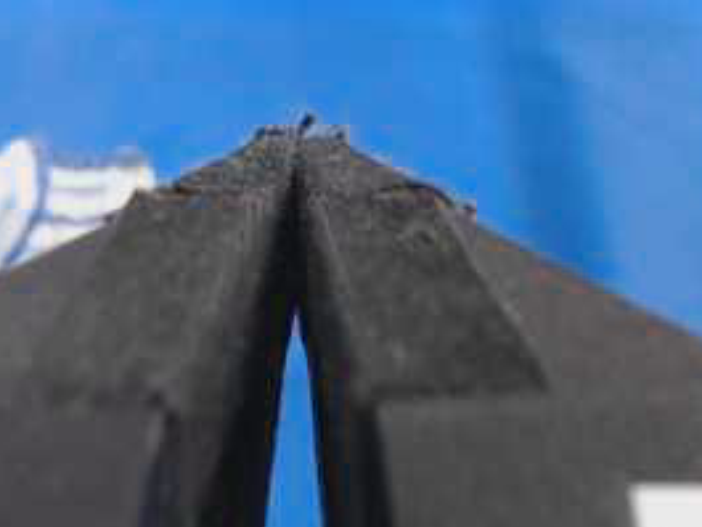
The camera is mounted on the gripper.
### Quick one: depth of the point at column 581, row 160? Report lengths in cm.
60.1

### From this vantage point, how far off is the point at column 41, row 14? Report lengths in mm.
667

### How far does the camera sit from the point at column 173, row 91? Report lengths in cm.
62.5

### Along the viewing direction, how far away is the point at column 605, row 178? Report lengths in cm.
59.2

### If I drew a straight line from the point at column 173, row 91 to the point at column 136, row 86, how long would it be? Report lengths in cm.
1.5

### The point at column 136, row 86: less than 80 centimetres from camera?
Yep

